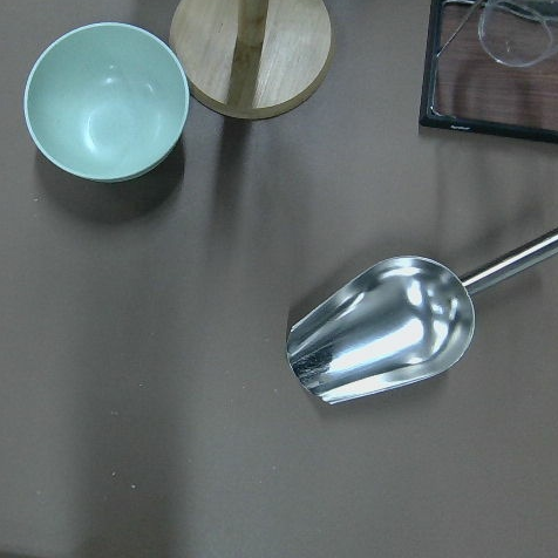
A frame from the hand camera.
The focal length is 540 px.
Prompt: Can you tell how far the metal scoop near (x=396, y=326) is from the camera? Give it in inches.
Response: The camera sees the metal scoop near (x=396, y=326) at a depth of 17.3 in.

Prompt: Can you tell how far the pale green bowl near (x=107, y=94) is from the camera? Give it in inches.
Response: The camera sees the pale green bowl near (x=107, y=94) at a depth of 19.2 in.

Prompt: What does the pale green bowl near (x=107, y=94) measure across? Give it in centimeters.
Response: The width across the pale green bowl near (x=107, y=94) works out to 13.1 cm.

